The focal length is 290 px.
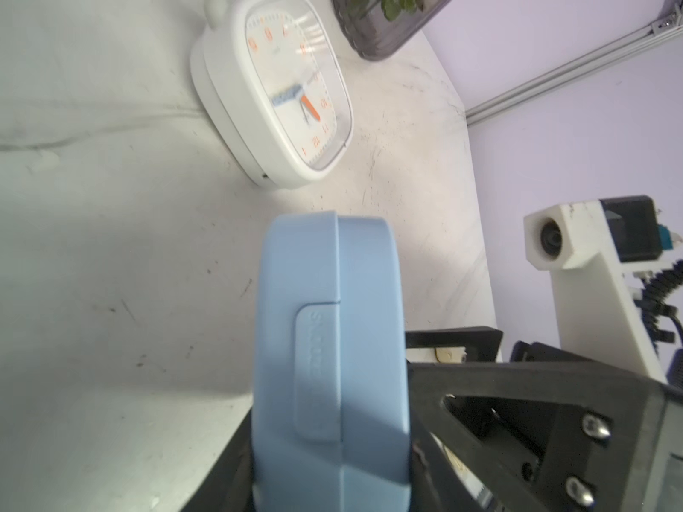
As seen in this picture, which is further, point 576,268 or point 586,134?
point 586,134

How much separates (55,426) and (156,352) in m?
0.035

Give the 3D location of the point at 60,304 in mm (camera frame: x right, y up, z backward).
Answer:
(-100, -16, -100)

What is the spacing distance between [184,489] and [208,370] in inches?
1.75

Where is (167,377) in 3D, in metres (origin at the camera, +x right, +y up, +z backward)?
(-0.075, -0.049, -0.123)

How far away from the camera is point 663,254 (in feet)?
0.453

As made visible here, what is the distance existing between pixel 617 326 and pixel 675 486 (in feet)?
0.170

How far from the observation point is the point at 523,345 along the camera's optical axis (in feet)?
0.629

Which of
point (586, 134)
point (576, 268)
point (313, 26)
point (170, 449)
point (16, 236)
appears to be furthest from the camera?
point (586, 134)

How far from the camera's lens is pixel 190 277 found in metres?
0.137

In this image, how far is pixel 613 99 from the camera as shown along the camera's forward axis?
0.615 meters

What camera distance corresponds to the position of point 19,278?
0.093 metres

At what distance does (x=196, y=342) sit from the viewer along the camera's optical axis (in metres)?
0.134

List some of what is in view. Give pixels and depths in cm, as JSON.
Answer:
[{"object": "blue alarm", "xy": [329, 355], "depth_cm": 6.9}]

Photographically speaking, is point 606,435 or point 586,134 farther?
point 586,134

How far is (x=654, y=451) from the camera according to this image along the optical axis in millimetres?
94

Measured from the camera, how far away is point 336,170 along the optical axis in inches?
9.76

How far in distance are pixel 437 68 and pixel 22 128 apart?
65.7 centimetres
